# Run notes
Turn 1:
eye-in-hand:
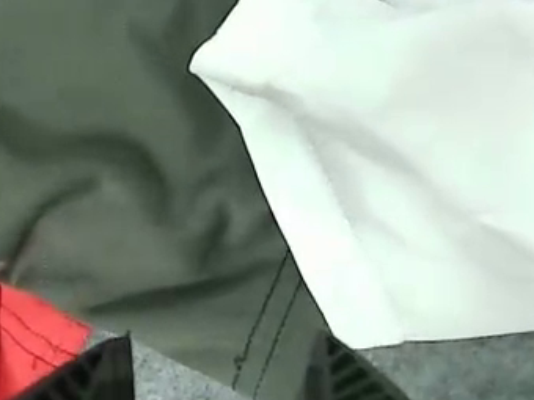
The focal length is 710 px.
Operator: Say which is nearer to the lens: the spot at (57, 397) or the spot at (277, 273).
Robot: the spot at (57, 397)
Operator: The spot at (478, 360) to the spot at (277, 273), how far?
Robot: 76mm
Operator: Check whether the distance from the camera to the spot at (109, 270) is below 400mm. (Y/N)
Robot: Y
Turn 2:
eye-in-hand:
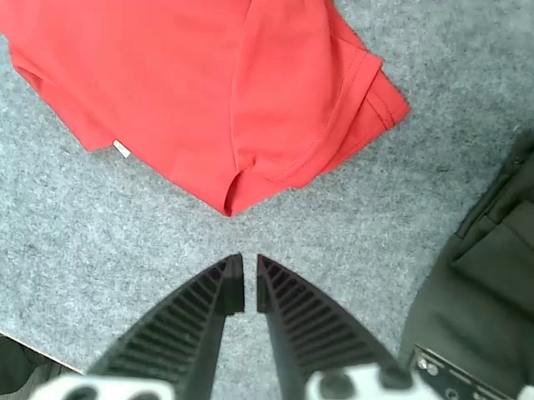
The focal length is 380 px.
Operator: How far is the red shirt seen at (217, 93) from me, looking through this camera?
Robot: 216mm
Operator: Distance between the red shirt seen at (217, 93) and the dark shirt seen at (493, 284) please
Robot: 210mm
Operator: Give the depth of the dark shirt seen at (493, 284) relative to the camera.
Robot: 242mm
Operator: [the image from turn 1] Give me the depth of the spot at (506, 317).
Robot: 221mm
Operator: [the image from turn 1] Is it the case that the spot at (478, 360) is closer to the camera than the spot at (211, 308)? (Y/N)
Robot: N
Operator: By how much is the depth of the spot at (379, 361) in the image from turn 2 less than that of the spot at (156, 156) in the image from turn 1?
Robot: 130mm
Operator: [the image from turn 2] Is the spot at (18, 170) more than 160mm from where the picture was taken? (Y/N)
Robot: Y
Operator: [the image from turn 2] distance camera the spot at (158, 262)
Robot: 276mm
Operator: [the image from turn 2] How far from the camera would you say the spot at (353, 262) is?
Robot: 255mm
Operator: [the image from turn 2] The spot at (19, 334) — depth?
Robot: 296mm
